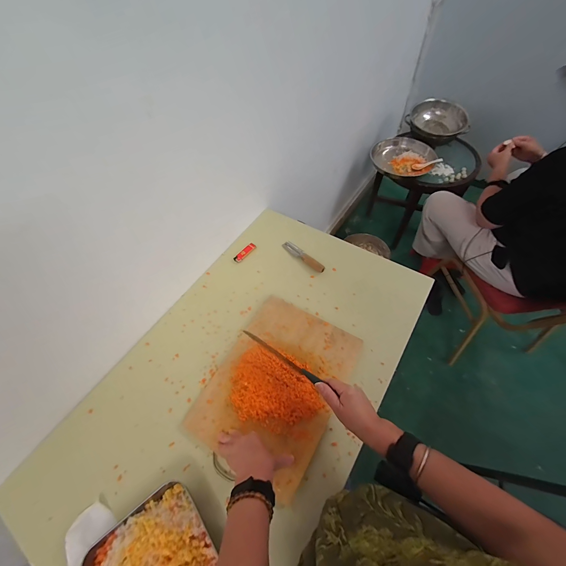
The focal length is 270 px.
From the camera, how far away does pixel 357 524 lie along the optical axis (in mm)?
340

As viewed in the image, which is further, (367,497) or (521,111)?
(521,111)

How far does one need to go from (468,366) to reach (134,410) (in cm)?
133.8

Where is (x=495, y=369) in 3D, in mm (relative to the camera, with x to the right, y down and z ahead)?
(947, 386, 1182)

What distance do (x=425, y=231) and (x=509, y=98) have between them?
0.590m

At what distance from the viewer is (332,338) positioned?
0.656 metres

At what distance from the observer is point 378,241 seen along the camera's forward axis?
1609mm

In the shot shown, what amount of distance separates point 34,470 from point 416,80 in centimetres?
229.3

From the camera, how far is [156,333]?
702 mm

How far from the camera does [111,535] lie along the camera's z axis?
0.468m

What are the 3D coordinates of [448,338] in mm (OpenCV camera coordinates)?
(847, 285, 1363)

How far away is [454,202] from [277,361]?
0.947 m

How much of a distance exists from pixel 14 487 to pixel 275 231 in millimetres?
820

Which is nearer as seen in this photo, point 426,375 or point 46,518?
point 46,518

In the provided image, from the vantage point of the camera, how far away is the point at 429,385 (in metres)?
1.234

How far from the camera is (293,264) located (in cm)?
79.8

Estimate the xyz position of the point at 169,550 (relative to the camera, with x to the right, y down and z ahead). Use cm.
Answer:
(-19.1, 44.9, 44.5)

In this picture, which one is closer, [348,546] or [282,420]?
[348,546]

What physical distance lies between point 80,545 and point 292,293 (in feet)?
2.122

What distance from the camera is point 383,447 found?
42.3 cm

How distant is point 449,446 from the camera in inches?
44.51

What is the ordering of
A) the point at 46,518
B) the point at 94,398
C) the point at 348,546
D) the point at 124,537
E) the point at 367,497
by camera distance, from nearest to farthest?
1. the point at 348,546
2. the point at 367,497
3. the point at 124,537
4. the point at 46,518
5. the point at 94,398

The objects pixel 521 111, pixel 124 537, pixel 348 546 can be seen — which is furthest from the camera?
pixel 521 111
